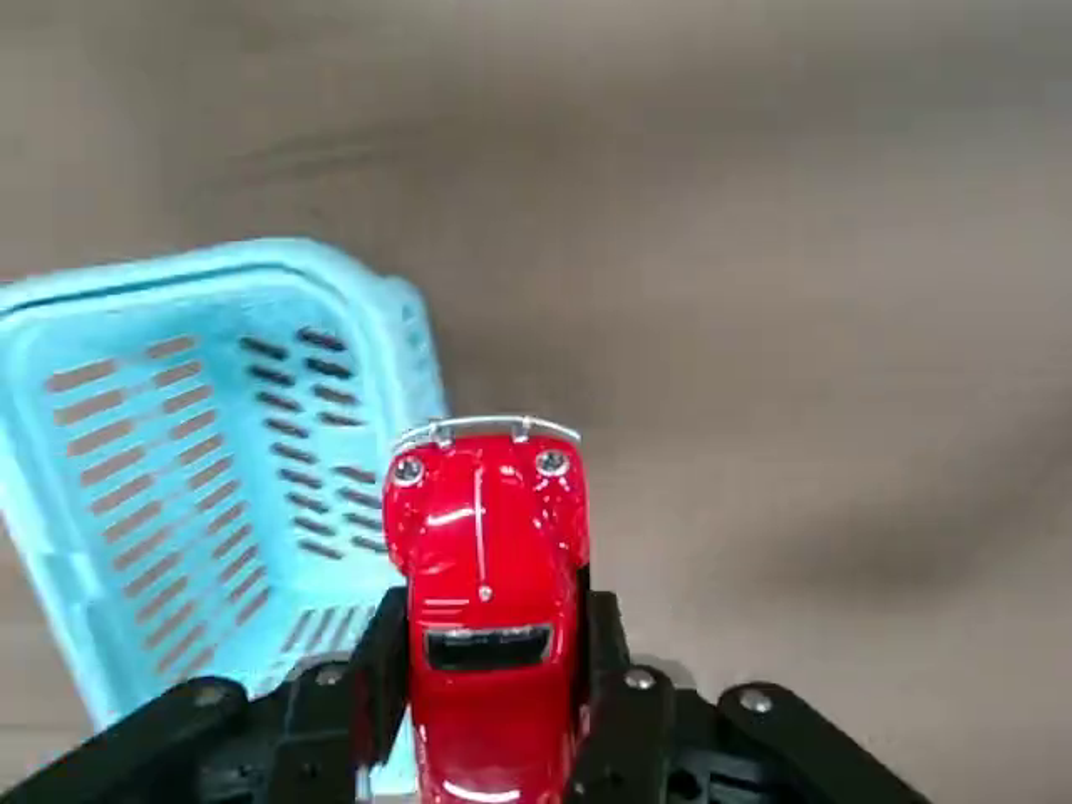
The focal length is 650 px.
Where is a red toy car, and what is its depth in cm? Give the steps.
Position in the image: (486, 503)
Opposite edges: (409, 610), (578, 610)
Apparent size = 578 - 409 = 169 px
True size: about 3.4 cm
Depth = focal length * true size / apparent size = 650 * 3.4 / 169 = 13.1 cm
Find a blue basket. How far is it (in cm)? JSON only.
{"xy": [206, 402], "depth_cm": 47.9}
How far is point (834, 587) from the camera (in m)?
0.514
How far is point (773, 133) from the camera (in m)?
0.418
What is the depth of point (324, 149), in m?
0.446
